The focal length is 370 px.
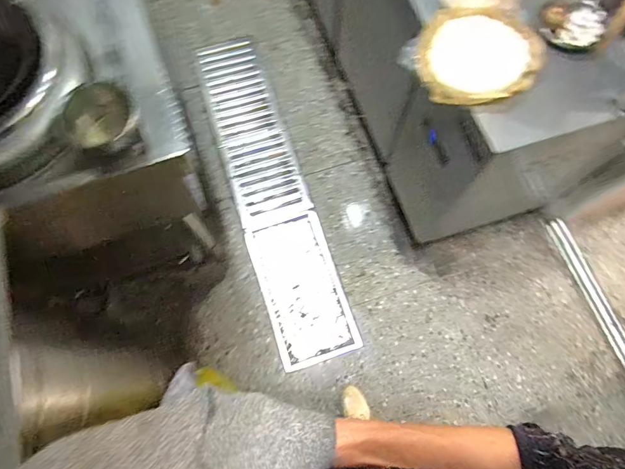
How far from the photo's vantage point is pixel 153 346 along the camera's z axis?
4.113ft

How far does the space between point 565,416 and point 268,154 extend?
4.639ft

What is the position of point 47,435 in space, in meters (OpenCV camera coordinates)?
(-0.462, 0.350, 0.638)

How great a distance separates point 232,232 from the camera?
140.9cm

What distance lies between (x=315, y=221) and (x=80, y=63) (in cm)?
86.9

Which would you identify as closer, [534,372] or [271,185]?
[534,372]

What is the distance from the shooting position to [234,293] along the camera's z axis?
1.346 m

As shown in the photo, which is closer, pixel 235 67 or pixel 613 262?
pixel 613 262

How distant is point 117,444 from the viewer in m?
0.223

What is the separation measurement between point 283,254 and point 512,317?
0.853 metres

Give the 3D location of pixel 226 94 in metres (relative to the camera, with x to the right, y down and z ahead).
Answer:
(-0.377, -0.611, 1.682)

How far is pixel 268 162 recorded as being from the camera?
61.26 inches

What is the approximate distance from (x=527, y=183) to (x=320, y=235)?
0.750 metres

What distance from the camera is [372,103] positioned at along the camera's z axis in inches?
53.20

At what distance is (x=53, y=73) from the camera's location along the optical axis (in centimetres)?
80.5

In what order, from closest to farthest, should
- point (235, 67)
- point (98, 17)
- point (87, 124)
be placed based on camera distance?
point (87, 124) → point (98, 17) → point (235, 67)

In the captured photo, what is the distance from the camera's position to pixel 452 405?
1.222m

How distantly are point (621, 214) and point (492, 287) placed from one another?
0.635 metres

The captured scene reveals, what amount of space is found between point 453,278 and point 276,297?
647mm

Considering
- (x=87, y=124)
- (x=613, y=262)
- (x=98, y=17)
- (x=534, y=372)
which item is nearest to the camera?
(x=87, y=124)

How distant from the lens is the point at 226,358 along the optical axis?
1.274 meters

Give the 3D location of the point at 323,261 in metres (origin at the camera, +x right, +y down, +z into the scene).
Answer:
(0.040, 0.102, 1.411)

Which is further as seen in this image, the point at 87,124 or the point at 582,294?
the point at 582,294
